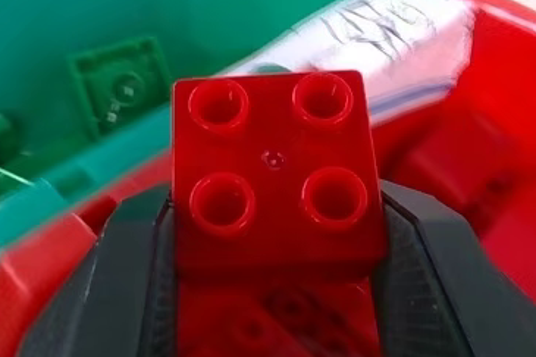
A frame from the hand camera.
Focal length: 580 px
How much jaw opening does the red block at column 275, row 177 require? roughly 3.1 centimetres
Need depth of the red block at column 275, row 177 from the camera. Somewhere near 8.9 centimetres.
